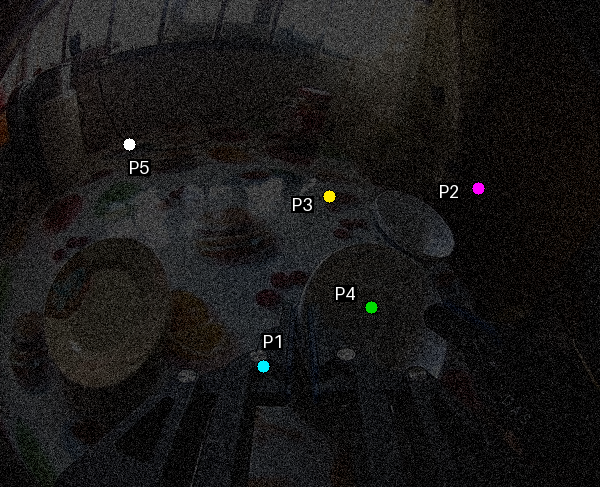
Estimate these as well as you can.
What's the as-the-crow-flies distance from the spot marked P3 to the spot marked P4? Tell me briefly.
Approximately 24.2cm.
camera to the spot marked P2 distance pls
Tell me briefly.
Around 71.9cm.
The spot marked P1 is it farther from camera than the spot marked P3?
no
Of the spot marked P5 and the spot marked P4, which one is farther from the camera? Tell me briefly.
Farther: the spot marked P5
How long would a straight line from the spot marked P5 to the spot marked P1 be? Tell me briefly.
Somewhere around 54.7cm.
